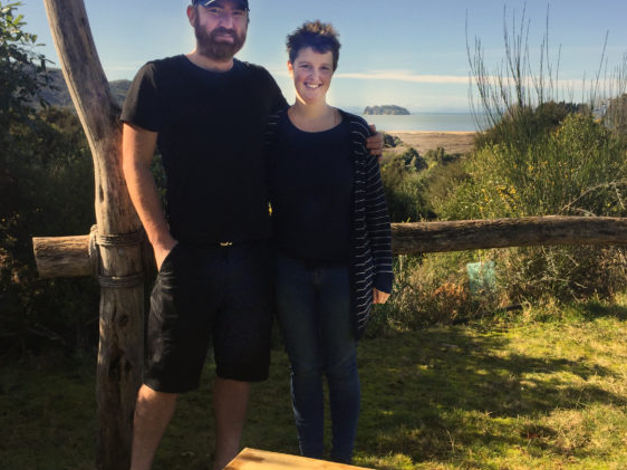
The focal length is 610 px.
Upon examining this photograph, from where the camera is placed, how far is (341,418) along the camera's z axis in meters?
2.84

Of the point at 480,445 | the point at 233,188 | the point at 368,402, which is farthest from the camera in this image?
the point at 368,402

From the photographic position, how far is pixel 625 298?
693cm

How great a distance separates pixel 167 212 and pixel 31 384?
111 inches

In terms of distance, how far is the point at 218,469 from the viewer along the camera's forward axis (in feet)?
9.72

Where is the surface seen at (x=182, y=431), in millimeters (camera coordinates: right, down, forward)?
(-838, 1257, 3917)

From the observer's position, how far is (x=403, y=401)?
4.44 meters

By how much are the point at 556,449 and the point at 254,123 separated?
2702mm

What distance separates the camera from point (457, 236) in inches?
169

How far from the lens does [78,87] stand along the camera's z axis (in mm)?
2806

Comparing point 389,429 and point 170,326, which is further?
point 389,429

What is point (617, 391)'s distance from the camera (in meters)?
4.56

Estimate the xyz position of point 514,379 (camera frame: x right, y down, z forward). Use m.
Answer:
(1.61, 1.15, 4.86)

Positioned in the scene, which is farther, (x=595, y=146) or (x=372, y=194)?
(x=595, y=146)

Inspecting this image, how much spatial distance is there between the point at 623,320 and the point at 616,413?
2.42m

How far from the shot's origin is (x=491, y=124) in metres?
7.51

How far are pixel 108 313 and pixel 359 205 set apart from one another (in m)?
1.35

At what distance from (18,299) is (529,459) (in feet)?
13.3

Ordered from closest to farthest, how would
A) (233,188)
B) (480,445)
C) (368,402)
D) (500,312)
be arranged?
(233,188) → (480,445) → (368,402) → (500,312)

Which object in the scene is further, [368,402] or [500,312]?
[500,312]

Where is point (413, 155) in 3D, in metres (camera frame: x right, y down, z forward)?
(4.23, -3.35, 25.96)

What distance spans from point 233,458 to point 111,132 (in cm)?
161

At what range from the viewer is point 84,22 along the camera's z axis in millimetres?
2800
